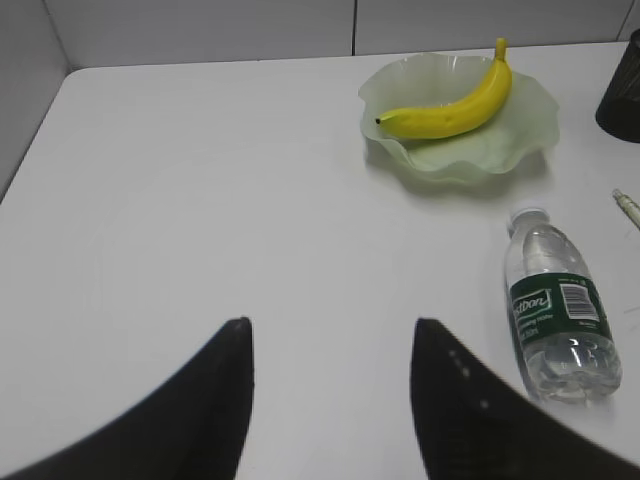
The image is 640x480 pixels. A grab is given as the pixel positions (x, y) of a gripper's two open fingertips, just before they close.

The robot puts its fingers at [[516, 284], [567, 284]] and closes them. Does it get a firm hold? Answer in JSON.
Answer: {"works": false, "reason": "too_narrow"}

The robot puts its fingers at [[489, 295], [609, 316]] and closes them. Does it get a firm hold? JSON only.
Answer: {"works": true}

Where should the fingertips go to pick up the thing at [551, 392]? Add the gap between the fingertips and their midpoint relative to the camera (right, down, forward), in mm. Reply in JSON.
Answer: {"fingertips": [[489, 302], [602, 296]], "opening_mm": 90, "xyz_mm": [177, 61, 387]}

